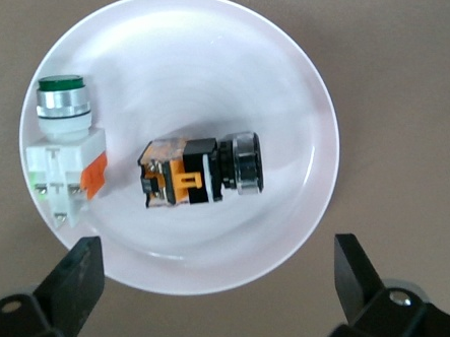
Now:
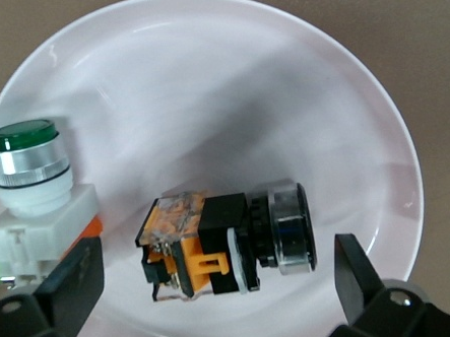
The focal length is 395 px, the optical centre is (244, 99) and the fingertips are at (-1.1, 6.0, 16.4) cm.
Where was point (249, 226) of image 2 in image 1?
[218, 156]
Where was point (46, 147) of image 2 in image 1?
[76, 92]
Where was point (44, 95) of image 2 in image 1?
[75, 58]
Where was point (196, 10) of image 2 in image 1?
[191, 5]
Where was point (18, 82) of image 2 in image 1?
[60, 47]
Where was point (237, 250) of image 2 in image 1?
[209, 170]
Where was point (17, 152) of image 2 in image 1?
[57, 93]
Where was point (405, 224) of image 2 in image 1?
[327, 168]
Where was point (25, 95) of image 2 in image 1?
[63, 57]
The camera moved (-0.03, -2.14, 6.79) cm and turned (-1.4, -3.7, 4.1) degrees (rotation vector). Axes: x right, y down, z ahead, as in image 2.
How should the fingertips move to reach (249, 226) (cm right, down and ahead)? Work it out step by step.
Same point in image 1: (218, 156)
Lens distortion: small
Without the rotation = (218, 156) rotated by (1.4, 3.7, -4.1) degrees = (247, 147)
Disparity in y = 147 - 226 = -79 px
Pixels from centre = 147 - 99 = 48 px
Depth = (focal length * move down - pixels from centre * move ahead) / disparity = (395 * (-2.14) - 48 * 6.79) / (-79) = (-845.3 - 325.92) / (-79) = -1171.22 / (-79) = 14.8 cm
Right of the camera = (x - centre x) * depth / focal length = (249 - 244) * 14.8 / 395 = 0.2 cm
Down from the camera = (y - centre y) * depth / focal length = (226 - 99) * 14.8 / 395 = 4.8 cm
From the fingertips = (right, down, depth) - fingertips = (0.2, 4.8, 14.8) - (-1.1, 6.0, 16.4) = (1.3, -1.2, -1.6) cm
Between the fingers? maybe
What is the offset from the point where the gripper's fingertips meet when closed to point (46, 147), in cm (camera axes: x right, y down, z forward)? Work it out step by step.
Same point in image 1: (76, 92)
Lens distortion: small
Without the rotation = (76, 92) rotated by (1.4, 3.7, -4.1) degrees = (105, 93)
Disparity in x = 105 - 46 = 59 px
Pixels from centre = 105 - 244 = -139 px
Depth = (focal length * move right - pixels from centre * move ahead) / disparity = (395 * (-0.03) - (-139) * 6.79) / 59 = (-11.85 - (-943.81)) / 59 = 931.96 / 59 = 15.8 cm
Right of the camera = (x - centre x) * depth / focal length = (46 - 244) * 15.8 / 395 = -7.9 cm
Down from the camera = (y - centre y) * depth / focal length = (147 - 99) * 15.8 / 395 = 1.9 cm
From the fingertips = (right, down, depth) - fingertips = (-7.9, 1.9, 15.8) - (-1.1, 6.0, 16.4) = (-6.8, -4.1, -0.6) cm
Between the fingers? no
